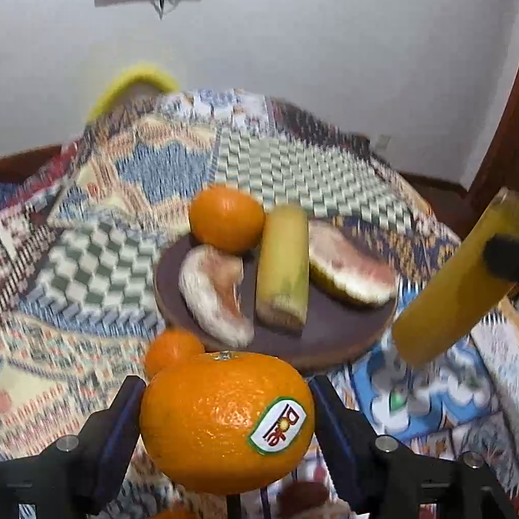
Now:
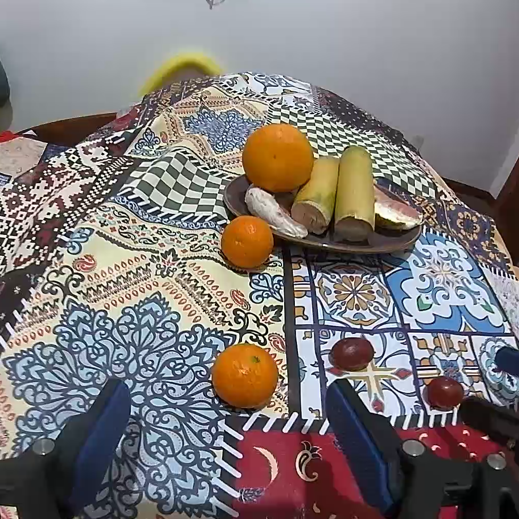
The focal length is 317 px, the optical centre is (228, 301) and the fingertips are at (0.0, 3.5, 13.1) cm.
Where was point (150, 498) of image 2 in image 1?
out of view
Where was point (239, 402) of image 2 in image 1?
out of view
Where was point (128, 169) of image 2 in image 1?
[48, 249]
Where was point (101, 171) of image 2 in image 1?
[17, 256]
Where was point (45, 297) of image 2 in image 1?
out of view
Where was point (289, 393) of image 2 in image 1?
out of view
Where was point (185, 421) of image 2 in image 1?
out of view
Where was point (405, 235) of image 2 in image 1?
[378, 314]
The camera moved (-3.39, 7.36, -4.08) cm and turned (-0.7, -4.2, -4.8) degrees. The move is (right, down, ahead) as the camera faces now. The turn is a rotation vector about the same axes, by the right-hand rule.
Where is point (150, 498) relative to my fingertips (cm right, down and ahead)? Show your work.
Match in image 1: out of view, so can't triangulate
Depth ≈ 11.6 cm
Right of the camera ≈ -3.5 cm
Down from the camera ≈ 8.7 cm
Offset = (right, down, depth) - fingertips = (-3.5, 8.7, 11.6) - (0.0, 3.5, 13.1) = (-3.5, 5.2, -1.5) cm
Is that point where the fingertips would close? no
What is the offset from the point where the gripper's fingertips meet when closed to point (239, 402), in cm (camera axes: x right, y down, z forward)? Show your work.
Match in image 1: out of view, so can't triangulate
Depth ≈ 15.0 cm
Right of the camera ≈ 0.5 cm
Down from the camera ≈ 5.0 cm
Offset = (right, down, depth) - fingertips = (0.5, 5.0, 15.0) - (0.0, 3.5, 13.1) = (0.5, 1.5, 1.9) cm
Is that point where the fingertips would close? no
